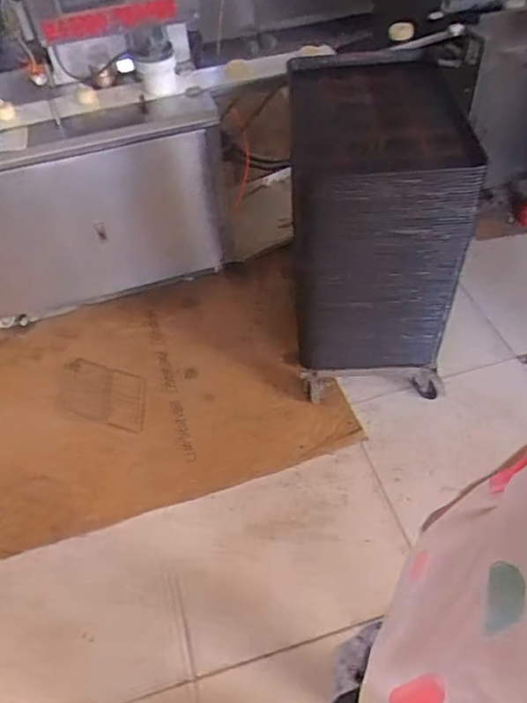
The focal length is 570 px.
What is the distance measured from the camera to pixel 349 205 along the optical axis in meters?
1.25

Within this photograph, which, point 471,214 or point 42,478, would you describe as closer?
point 471,214

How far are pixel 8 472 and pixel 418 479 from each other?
1221 millimetres

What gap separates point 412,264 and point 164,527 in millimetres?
975

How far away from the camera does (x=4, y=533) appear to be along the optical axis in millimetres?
1564

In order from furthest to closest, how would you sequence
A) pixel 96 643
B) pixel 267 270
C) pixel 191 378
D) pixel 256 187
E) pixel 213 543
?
1. pixel 256 187
2. pixel 267 270
3. pixel 191 378
4. pixel 213 543
5. pixel 96 643

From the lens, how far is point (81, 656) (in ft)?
4.53

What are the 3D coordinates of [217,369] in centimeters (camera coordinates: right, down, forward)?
(-15.9, 6.2, 194.0)

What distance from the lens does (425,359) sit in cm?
167.7

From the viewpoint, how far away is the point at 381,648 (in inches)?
13.90

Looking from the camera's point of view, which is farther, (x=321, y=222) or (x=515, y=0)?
(x=515, y=0)

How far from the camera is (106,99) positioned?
5.818ft

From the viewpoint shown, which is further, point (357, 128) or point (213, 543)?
point (213, 543)

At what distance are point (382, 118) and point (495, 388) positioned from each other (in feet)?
3.19

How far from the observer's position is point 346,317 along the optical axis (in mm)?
1535

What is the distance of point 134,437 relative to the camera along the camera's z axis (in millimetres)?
1773

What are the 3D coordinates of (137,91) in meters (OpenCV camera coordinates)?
(-0.394, -0.818, 1.777)

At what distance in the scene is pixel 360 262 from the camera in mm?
1371

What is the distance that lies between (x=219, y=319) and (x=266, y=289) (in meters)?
0.22

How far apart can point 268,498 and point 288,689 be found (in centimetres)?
48.4

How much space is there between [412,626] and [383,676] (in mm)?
33

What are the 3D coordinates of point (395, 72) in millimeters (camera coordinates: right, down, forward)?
(394, -835, 1694)

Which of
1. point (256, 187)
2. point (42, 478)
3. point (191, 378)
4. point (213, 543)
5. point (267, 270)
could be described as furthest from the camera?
point (256, 187)
